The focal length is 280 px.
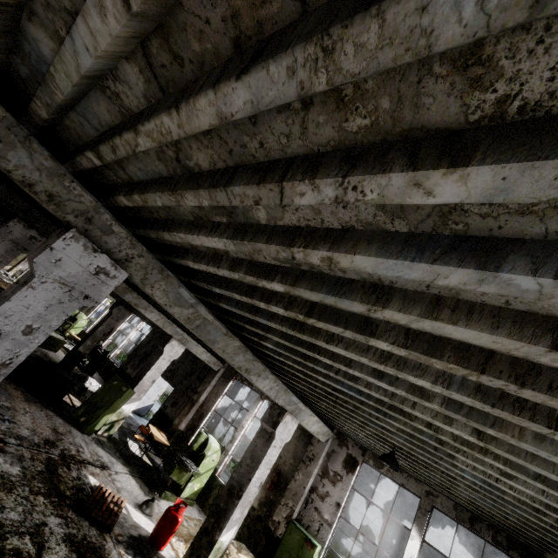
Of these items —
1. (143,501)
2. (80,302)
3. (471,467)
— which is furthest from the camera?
(143,501)

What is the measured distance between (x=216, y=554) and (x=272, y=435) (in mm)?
2507

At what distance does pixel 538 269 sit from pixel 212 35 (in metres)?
1.76

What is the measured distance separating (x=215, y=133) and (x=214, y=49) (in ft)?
1.61

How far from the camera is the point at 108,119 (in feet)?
7.82

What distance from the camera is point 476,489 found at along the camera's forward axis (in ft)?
15.9

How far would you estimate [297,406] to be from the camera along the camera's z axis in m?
7.38

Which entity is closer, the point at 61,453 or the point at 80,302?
the point at 80,302

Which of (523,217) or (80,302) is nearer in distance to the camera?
(523,217)

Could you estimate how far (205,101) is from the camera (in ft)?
4.59

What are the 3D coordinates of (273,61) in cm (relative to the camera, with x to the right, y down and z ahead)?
(-2, -82, 106)

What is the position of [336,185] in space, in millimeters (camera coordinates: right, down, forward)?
(275, -452, 1346)

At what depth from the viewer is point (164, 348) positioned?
10789 millimetres

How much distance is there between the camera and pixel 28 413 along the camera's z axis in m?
7.91

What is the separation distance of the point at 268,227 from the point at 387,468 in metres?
8.97

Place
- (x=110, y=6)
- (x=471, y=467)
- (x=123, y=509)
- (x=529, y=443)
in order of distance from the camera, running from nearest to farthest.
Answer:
(x=110, y=6) < (x=529, y=443) < (x=471, y=467) < (x=123, y=509)

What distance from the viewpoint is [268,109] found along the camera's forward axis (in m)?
1.36

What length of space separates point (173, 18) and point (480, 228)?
176 centimetres

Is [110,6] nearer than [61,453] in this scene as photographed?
Yes

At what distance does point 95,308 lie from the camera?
24000 mm

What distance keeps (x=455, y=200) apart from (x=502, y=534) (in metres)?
9.32

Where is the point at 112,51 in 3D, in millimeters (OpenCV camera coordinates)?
(-940, -1284, 1571)

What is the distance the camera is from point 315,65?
986 mm
